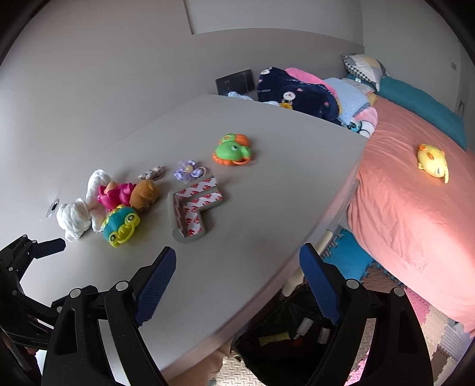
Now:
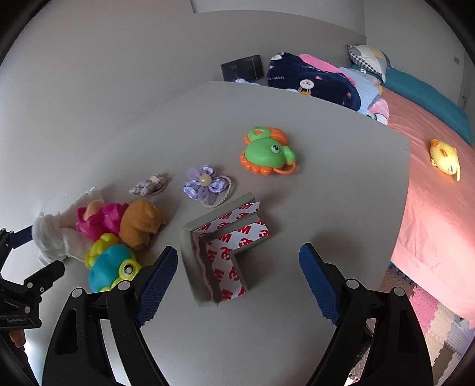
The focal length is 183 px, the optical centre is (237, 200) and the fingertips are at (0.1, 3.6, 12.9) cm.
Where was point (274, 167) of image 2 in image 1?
[233, 160]
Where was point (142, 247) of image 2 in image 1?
[144, 210]
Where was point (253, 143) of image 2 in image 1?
[221, 144]
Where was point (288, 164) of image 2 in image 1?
[244, 158]
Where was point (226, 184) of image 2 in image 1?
[202, 172]
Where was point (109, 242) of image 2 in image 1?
[121, 207]
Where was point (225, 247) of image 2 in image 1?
[194, 206]
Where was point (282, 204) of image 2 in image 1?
[236, 185]
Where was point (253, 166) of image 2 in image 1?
[219, 159]
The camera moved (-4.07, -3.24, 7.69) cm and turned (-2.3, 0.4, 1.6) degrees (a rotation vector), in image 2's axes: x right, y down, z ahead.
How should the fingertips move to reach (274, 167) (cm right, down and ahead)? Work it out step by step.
In image 1: (233, 160)
Lens distortion: small
Corrected for the turn = (233, 160) rotated by (2.3, -0.4, -1.6) degrees = (230, 152)
Shift in x = 230 - 274 = -44 px
Pixels from centre = 230 - 237 = -7 px
Depth = (focal length * move right - pixels from centre * move ahead) / shift = (183 * (-4.07) - (-7) * 7.69) / (-44) = (-744.81 - (-53.83)) / (-44) = -690.98 / (-44) = 15.7 cm
Right of the camera = (x - centre x) * depth / focal length = (274 - 237) * 15.7 / 183 = 3.2 cm
Down from the camera = (y - centre y) * depth / focal length = (167 - 200) * 15.7 / 183 = -2.8 cm
From the fingertips = (right, down, depth) - fingertips = (3.2, -2.8, 15.7) - (0.1, 3.6, 12.9) = (3.1, -6.4, 2.8) cm
Between the fingers? no
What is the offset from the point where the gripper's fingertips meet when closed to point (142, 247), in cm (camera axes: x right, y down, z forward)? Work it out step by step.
In image 1: (144, 210)
Lens distortion: too large to triangulate
Depth: about 13.8 cm
Right of the camera: about -8.1 cm
Down from the camera: about 4.1 cm
From the fingertips = (right, down, depth) - fingertips = (-8.1, 4.1, 13.8) - (0.1, 3.6, 12.9) = (-8.2, 0.5, 0.9) cm
Between the fingers? no
